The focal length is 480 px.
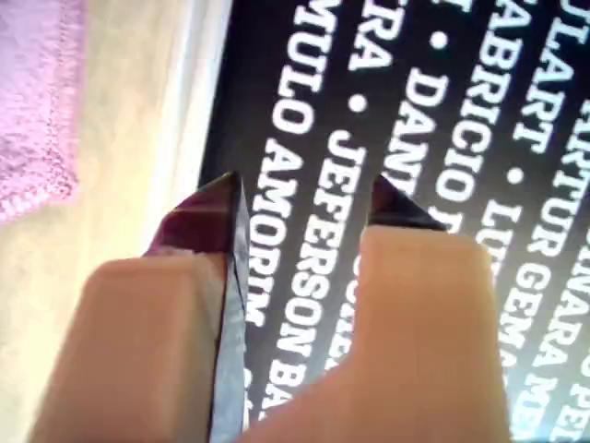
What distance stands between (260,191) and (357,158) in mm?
76

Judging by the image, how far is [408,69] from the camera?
33.4cm

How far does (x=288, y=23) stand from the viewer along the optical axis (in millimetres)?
323

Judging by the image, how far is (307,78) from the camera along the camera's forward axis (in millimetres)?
334

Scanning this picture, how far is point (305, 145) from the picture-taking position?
13.68 inches

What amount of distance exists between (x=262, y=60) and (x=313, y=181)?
0.303 ft

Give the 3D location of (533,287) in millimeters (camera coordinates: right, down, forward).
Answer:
(184, 38, 381)

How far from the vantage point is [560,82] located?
33.7 cm

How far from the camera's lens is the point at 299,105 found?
1.113 feet

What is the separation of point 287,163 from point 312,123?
0.114 feet

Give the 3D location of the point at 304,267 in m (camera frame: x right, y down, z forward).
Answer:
(0.000, 0.021, 0.373)

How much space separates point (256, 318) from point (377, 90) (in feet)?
0.647

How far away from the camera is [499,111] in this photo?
0.342m

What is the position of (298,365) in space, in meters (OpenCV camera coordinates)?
(-0.005, 0.105, 0.398)

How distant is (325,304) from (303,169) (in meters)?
0.109

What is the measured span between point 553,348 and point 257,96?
314 millimetres

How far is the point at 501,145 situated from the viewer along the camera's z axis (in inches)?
13.75

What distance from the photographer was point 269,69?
33.2 cm
